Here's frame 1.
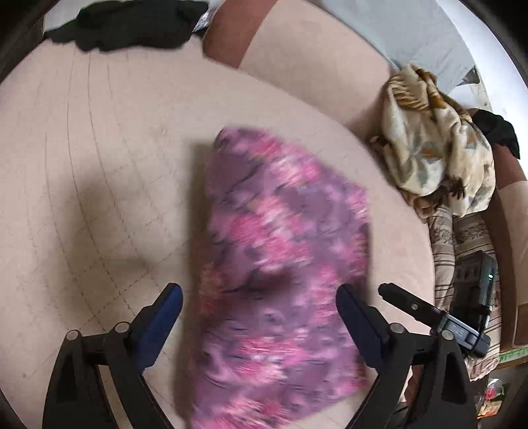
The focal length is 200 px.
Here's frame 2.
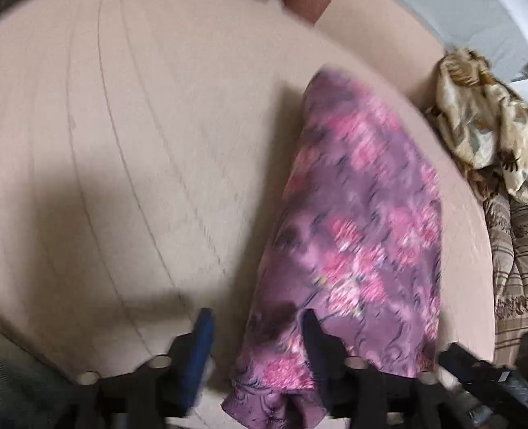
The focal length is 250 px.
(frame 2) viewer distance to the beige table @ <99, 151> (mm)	157
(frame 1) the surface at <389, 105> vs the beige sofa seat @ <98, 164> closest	beige sofa seat @ <98, 164>
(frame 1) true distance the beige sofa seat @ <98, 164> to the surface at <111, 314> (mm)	145
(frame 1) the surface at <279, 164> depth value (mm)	163
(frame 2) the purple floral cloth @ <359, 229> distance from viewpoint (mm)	152
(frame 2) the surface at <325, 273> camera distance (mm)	129
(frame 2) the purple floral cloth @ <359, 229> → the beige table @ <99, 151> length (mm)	194
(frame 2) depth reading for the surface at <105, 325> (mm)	121
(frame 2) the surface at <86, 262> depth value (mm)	129
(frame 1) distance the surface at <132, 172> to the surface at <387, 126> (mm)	495
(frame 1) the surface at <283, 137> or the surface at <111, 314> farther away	surface at <283, 137>
